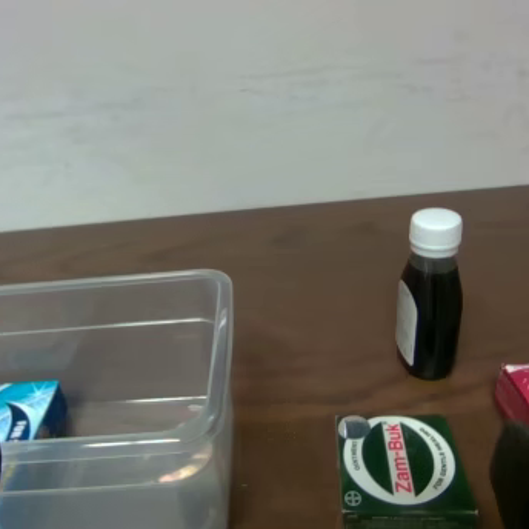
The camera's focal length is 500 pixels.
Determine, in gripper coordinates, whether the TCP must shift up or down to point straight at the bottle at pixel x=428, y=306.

Down.

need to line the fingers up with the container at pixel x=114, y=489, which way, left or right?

Left.

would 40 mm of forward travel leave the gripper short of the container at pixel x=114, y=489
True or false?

True.

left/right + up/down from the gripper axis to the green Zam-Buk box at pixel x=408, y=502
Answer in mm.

78 mm right, then 126 mm down.

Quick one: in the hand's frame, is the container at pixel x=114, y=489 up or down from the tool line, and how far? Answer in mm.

94 mm down.

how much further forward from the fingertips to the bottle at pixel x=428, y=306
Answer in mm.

203 mm.

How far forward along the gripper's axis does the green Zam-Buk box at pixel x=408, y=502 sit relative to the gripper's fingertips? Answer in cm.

10.0 cm.

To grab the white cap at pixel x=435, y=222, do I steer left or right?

Right.

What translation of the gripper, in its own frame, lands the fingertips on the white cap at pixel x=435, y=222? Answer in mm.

110 mm right, then 21 mm down, then 204 mm forward.

